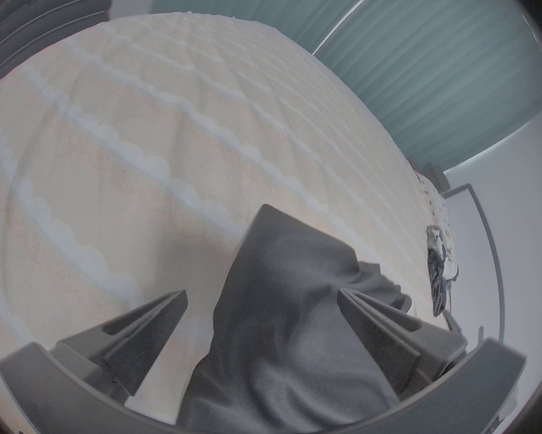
What's the distance from my viewpoint to the point at x=257, y=146? I need it in cm. Answer in a sentence.
From the lens, the point at x=257, y=146 is about 17 centimeters away.

What's the distance from my viewpoint to the point at x=241, y=314? I need it in cm. Answer in a sentence.
From the lens, the point at x=241, y=314 is about 10 centimeters away.

What's the distance from my viewpoint to the point at x=314, y=253? I need it in cm. Answer in a sentence.
From the lens, the point at x=314, y=253 is about 15 centimeters away.

What's the distance from my viewpoint to the point at x=370, y=215? I need it in cm. Answer in a sentence.
From the lens, the point at x=370, y=215 is about 27 centimeters away.

What's the distance from my viewpoint to the point at x=209, y=147? I need it in cm. Answer in a sentence.
From the lens, the point at x=209, y=147 is about 13 centimeters away.

